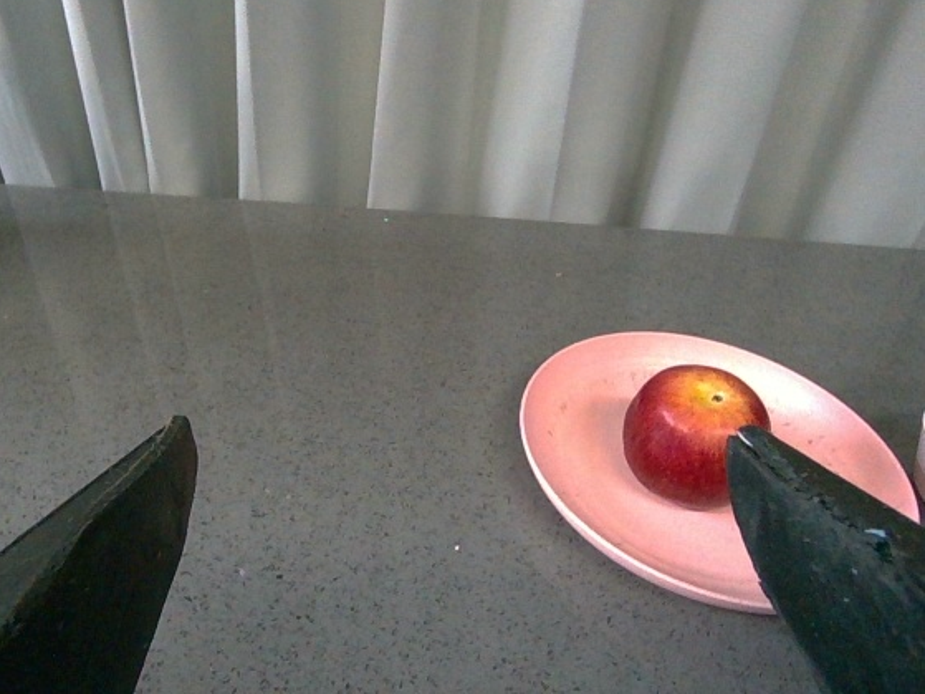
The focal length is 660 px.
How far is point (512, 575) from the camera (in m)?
0.351
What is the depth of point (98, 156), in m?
0.771
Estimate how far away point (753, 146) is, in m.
0.659
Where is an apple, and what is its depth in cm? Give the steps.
Pixel: (684, 413)
Edge pixels: (656, 492), (725, 371)
Apparent size = √((725 - 656)² + (492 - 371)²) = 139 px
True size ≈ 7.9 cm
Distance from the camera = focal length · true size / apparent size = 660 · 7.9 / 139 = 37.5 cm
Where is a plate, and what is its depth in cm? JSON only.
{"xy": [647, 532], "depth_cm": 36.9}
